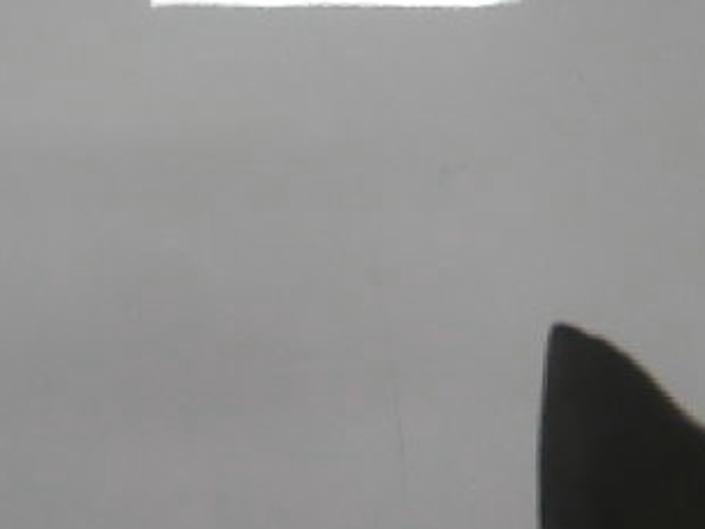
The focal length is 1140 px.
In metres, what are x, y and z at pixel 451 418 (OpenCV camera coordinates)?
(0.034, 0.053, 0.415)

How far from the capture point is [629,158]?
1.326 ft

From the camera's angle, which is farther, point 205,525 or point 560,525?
point 205,525

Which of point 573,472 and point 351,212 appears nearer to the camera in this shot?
point 573,472

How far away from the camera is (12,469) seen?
406mm

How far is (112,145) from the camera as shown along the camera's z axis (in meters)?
0.389

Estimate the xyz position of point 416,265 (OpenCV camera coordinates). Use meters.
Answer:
(0.022, 0.000, 0.404)

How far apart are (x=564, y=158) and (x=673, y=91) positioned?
0.139 ft

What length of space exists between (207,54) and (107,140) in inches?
1.81

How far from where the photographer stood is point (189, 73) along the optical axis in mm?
387

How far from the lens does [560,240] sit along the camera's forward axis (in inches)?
16.02

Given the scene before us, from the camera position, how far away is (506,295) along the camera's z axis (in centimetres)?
40.9

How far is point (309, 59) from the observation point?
38.9 cm

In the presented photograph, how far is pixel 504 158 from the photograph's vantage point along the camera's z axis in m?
0.401

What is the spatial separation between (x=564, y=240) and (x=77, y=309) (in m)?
0.171

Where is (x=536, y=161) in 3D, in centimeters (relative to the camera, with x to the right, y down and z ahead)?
(6.3, -3.6, 40.2)

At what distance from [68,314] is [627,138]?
0.663ft

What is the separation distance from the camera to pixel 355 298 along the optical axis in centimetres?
40.5

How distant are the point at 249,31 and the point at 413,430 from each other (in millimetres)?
151

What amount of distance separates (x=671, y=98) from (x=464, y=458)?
14.2 cm
